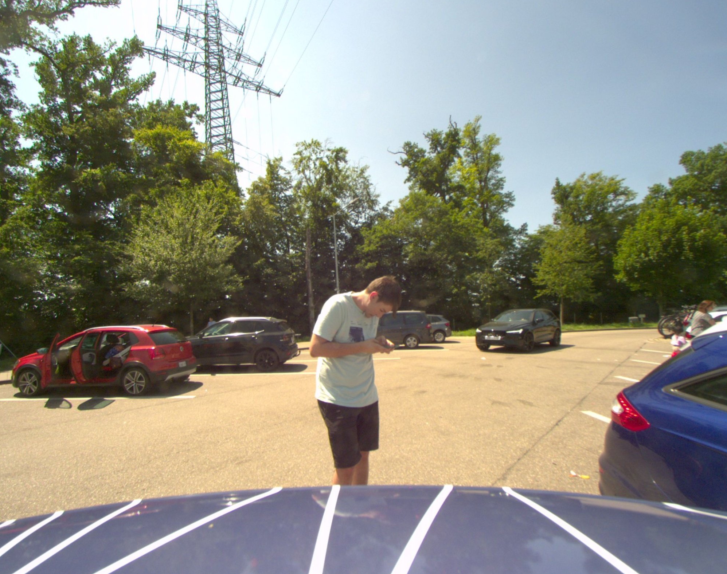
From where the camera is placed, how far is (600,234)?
42315 mm

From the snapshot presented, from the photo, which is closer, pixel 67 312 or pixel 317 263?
pixel 67 312

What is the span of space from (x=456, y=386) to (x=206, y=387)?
597 centimetres

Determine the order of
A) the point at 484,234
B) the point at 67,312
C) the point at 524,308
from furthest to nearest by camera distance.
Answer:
1. the point at 524,308
2. the point at 484,234
3. the point at 67,312

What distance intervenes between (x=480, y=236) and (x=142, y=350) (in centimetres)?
3132

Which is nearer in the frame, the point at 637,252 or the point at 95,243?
the point at 95,243

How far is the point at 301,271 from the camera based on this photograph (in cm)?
2713

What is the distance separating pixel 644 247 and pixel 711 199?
36559 millimetres

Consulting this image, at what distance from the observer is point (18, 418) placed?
5.35 m

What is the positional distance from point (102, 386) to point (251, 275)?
16.6 m

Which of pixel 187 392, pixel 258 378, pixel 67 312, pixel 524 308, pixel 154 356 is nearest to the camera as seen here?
pixel 154 356

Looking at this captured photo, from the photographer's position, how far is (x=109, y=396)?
691 cm

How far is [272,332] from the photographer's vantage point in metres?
9.35

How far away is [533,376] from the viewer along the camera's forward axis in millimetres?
8622

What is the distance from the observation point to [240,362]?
9058 mm

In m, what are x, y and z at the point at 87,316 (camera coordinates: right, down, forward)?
(-16.32, 1.73, 18.22)

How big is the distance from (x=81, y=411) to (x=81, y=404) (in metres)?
0.74

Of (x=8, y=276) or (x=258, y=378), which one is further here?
(x=8, y=276)

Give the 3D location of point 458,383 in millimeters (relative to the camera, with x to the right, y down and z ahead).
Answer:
(2221, 2300, 7856)

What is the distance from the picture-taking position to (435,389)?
726 centimetres

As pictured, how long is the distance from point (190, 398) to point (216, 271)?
10.2m

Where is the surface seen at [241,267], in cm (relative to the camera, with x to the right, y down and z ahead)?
(-895, -136, 2380)

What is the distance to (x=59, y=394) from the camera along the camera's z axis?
7.08 m
